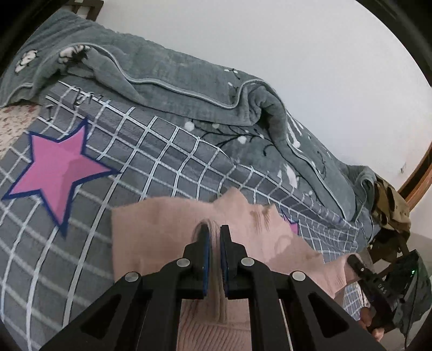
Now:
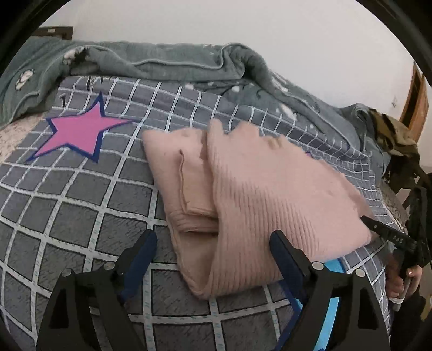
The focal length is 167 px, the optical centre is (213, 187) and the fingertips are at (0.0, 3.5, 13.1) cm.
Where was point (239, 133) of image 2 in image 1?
[226, 202]
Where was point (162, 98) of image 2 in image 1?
[152, 141]
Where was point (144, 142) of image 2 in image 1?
[112, 221]
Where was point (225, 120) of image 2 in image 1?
[216, 178]
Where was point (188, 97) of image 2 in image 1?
[181, 146]
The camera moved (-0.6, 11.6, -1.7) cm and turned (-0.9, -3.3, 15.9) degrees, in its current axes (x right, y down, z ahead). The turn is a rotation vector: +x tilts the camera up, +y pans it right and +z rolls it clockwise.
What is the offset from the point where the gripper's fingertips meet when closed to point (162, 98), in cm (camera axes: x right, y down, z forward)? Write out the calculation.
In image 1: (152, 141)
Lens distortion: too large to triangulate
Depth ≈ 26.7 cm
Right of the camera ≈ -9.4 cm
Down from the camera ≈ -16.6 cm
Offset = (right, down, depth) - fingertips = (-9.4, -16.6, 26.7) - (0.0, 3.5, 13.1) = (-9.4, -20.1, 13.6) cm
Is that point where the fingertips would close? no
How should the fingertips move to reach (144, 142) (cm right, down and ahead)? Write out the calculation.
In image 1: (112, 221)
Lens distortion: too large to triangulate
Depth ≈ 17.5 cm
Right of the camera ≈ -8.0 cm
Down from the camera ≈ -5.2 cm
Offset = (right, down, depth) - fingertips = (-8.0, -5.2, 17.5) - (0.0, 3.5, 13.1) = (-8.0, -8.7, 4.4) cm
Is that point where the fingertips would close? no
